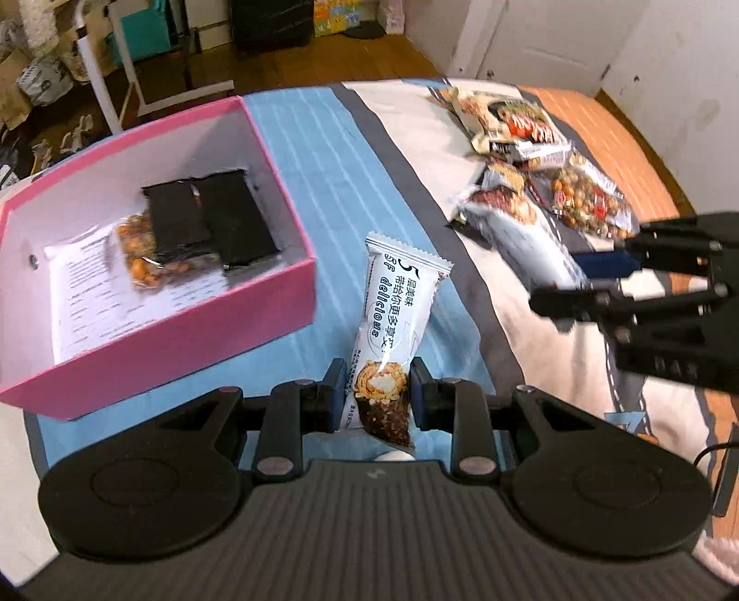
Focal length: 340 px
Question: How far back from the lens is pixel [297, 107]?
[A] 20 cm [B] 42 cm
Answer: [B] 42 cm

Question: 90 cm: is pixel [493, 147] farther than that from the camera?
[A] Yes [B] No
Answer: [B] No

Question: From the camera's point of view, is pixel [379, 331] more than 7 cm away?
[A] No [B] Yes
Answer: [B] Yes

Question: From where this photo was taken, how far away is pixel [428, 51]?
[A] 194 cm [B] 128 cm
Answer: [B] 128 cm

